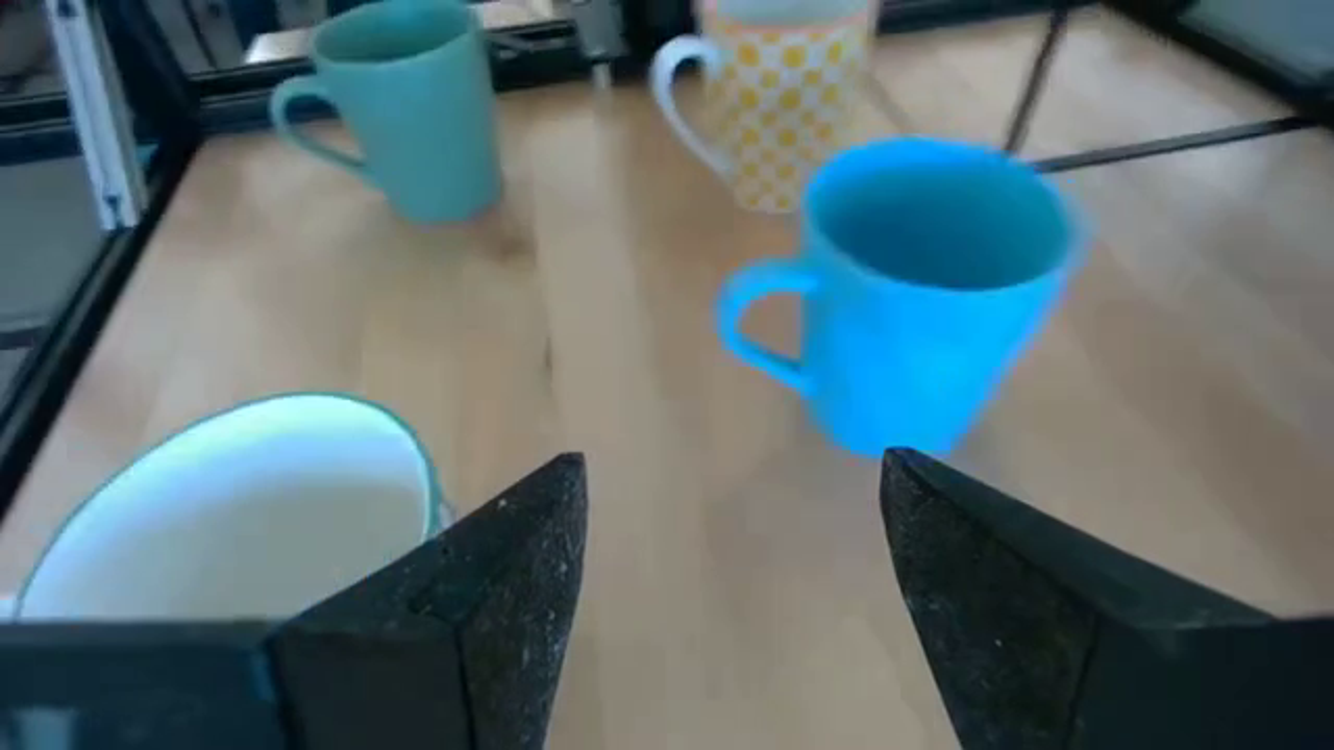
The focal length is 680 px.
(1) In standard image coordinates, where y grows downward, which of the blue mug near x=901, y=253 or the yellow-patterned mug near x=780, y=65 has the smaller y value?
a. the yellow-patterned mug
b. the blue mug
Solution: a. the yellow-patterned mug
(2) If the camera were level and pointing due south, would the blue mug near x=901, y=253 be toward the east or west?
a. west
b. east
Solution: a. west
